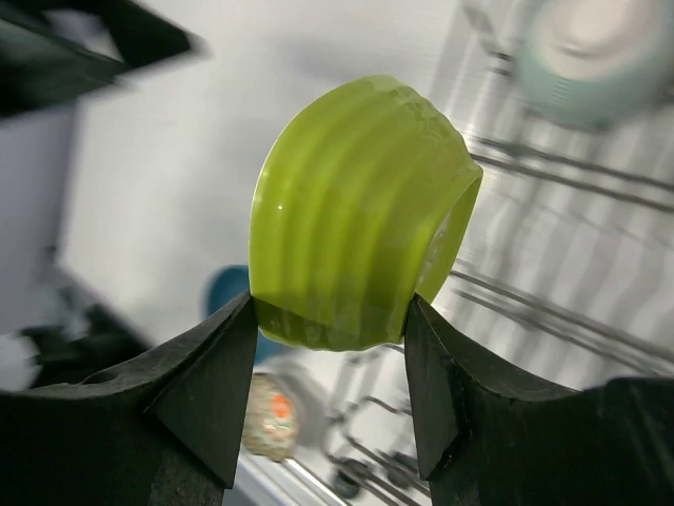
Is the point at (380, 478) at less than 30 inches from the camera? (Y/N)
Y

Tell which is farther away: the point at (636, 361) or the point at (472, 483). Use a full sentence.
Of the point at (636, 361) and the point at (472, 483), the more remote from the camera is the point at (636, 361).

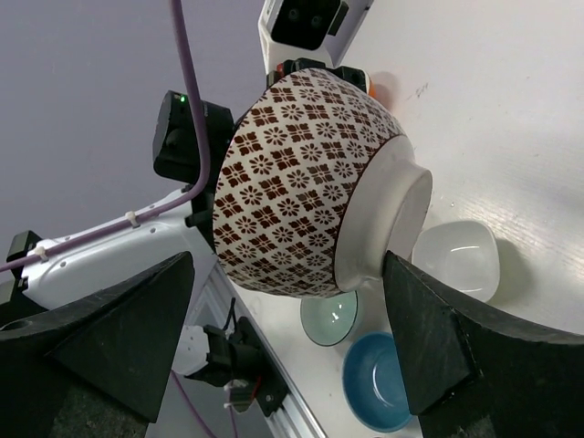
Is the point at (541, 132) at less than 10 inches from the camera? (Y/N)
N

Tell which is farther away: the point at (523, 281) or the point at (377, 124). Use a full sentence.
Of the point at (523, 281) and the point at (377, 124), the more remote from the camera is the point at (523, 281).

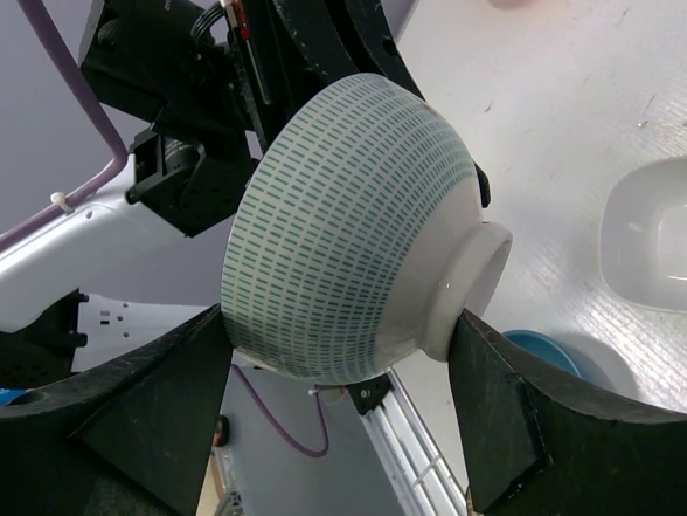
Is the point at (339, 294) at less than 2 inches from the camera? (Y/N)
N

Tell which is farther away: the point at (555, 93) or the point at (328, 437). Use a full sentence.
Of the point at (555, 93) and the point at (328, 437), the more remote from the camera is the point at (328, 437).

